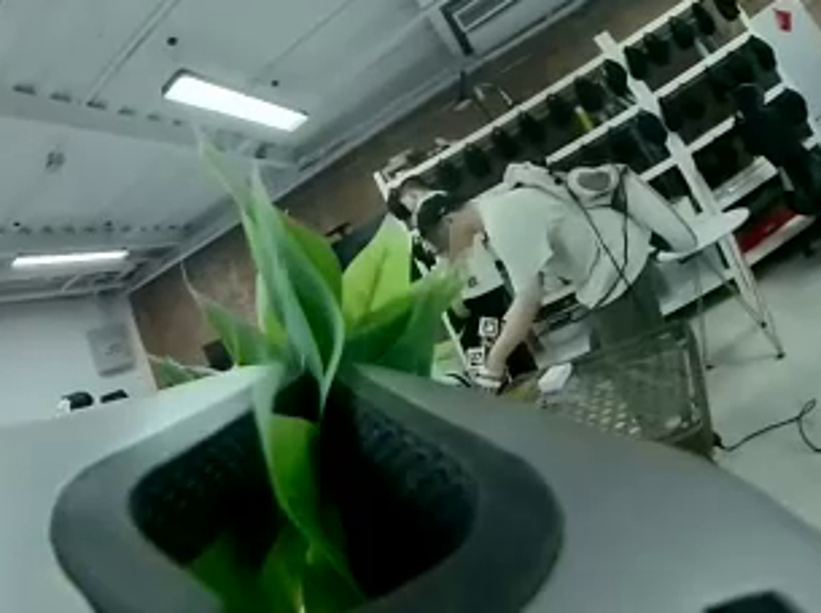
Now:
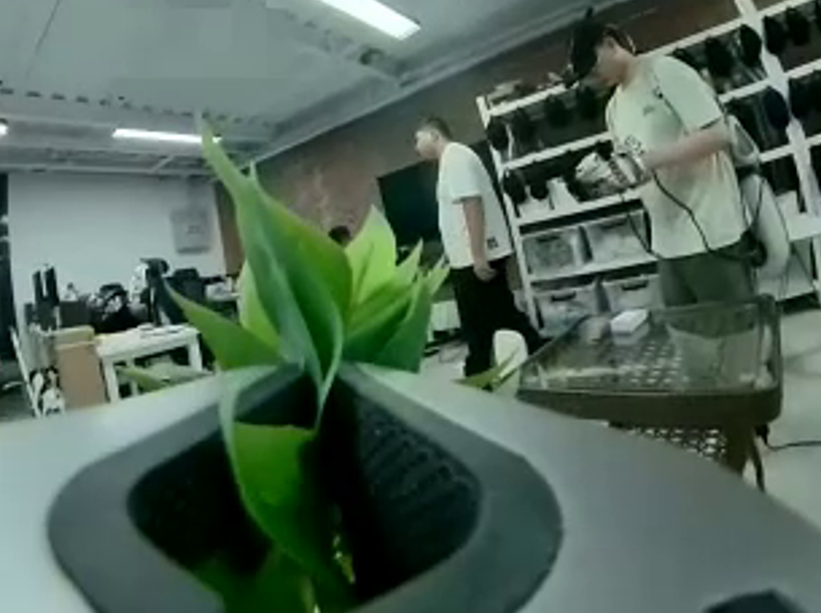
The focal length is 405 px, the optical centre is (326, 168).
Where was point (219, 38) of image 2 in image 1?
[110, 153]
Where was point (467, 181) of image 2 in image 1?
hidden
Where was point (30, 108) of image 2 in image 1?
out of view
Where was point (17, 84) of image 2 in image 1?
out of view
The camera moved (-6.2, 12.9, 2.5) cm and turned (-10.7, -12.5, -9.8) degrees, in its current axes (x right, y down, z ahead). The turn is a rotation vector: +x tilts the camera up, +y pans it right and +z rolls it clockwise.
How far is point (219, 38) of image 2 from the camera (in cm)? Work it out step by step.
Same point in image 1: (110, 153)
Lens distortion: too large to triangulate
Depth ≈ 318.3 cm
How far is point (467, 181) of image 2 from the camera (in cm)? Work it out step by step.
Same point in image 1: hidden, so can't triangulate
Depth ≈ 206.9 cm
